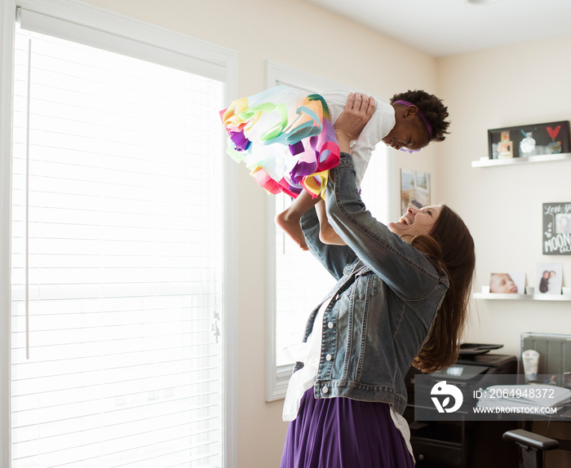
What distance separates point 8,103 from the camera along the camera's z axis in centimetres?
184

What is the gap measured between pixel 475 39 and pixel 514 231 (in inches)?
51.7

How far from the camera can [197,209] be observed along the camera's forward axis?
2.46 meters

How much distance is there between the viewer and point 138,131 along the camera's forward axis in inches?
88.4

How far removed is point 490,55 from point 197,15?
2.30 m

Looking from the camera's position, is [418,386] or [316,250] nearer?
[316,250]

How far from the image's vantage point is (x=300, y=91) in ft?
4.27

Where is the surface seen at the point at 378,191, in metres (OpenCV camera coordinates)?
(0.61, -0.28, 3.62)

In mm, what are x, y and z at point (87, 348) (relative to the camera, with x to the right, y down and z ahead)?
(-734, 425, 2047)

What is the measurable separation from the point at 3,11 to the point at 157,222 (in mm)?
929

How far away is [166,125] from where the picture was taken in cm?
235

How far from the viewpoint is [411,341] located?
140 centimetres

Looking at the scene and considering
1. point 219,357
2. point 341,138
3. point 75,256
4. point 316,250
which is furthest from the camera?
point 219,357

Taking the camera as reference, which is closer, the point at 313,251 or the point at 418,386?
the point at 313,251

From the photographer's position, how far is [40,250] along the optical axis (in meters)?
1.93

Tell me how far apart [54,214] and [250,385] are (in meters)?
1.23

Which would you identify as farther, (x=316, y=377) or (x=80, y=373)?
(x=80, y=373)

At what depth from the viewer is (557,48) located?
3.56 metres

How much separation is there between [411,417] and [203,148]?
6.31 ft

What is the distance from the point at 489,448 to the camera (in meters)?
2.94

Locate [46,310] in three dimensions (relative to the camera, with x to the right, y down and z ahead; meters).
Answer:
(-0.84, 0.27, 1.94)

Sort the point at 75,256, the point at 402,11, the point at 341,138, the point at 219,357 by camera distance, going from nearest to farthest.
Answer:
the point at 341,138
the point at 75,256
the point at 219,357
the point at 402,11

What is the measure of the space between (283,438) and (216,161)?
1421 mm
